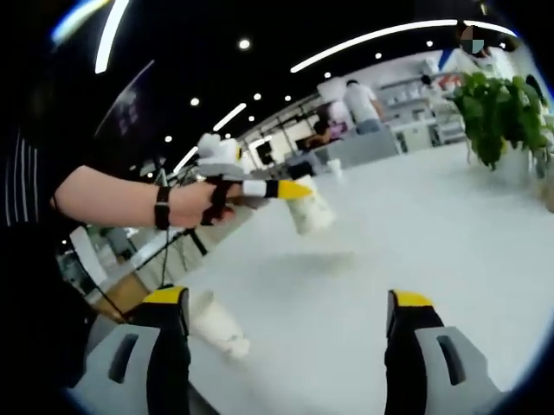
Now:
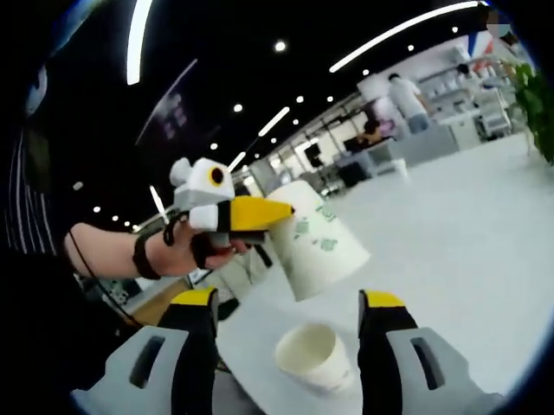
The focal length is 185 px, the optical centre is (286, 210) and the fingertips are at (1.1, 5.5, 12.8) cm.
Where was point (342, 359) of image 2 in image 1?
[224, 320]
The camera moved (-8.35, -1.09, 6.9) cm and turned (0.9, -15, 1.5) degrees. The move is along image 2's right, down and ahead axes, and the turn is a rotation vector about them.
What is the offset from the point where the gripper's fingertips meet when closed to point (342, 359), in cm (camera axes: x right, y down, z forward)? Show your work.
Same point in image 1: (224, 320)
Lens distortion: too large to triangulate
Depth ≈ 14.7 cm
Right of the camera ≈ 6.1 cm
Down from the camera ≈ 16.4 cm
Offset = (right, down, depth) − fingertips = (6.1, 16.4, 14.7) − (1.1, 5.5, 12.8) = (5.0, 10.9, 1.9) cm
Between the fingers? no
